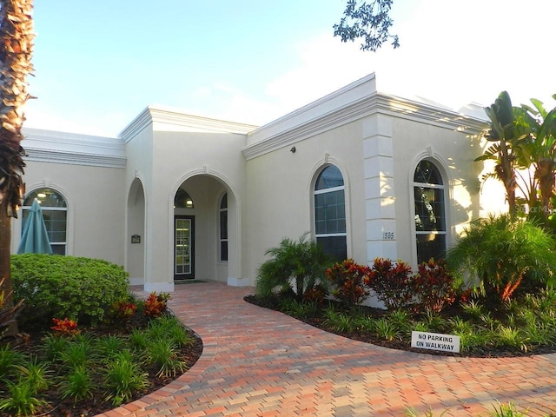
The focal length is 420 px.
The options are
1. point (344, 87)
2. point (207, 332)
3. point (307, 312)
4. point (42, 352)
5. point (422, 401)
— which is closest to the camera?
point (422, 401)

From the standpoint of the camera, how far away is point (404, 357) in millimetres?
5539

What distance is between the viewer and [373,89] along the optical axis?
29.3ft

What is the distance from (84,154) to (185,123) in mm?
3790

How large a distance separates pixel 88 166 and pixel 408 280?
35.5 feet

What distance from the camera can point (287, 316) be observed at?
321 inches

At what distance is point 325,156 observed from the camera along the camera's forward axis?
1009cm

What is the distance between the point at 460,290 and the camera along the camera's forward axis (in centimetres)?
830

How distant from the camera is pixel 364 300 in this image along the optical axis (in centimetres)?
818

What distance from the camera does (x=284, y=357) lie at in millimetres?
5539

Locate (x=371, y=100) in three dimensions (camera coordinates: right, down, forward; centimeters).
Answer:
(198, -229, 888)

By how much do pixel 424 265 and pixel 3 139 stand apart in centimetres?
714

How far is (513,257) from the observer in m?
7.45

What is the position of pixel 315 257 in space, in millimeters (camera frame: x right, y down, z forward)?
(820, 1065, 9094)

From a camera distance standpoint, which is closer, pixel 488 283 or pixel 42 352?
pixel 42 352

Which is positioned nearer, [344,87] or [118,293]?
[118,293]

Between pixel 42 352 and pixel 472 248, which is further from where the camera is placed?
pixel 472 248

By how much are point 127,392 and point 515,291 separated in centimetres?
780

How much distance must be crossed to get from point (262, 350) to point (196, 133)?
8.15 meters

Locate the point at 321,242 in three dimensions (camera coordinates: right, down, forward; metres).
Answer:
(1.07, 0.85, 10.40)

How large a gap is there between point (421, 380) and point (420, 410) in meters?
0.87

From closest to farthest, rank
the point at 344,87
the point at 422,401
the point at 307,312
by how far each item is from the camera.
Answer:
the point at 422,401 → the point at 307,312 → the point at 344,87

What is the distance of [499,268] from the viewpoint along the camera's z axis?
301 inches
